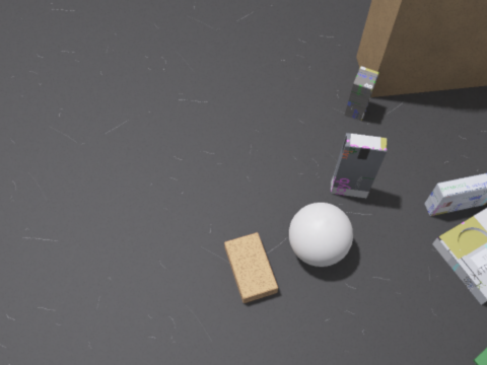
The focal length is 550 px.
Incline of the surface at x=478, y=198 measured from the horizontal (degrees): 90
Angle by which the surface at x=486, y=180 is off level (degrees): 1
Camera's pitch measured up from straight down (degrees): 30
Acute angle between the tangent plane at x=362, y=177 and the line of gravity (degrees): 0
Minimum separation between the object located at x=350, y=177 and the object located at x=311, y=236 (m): 0.031
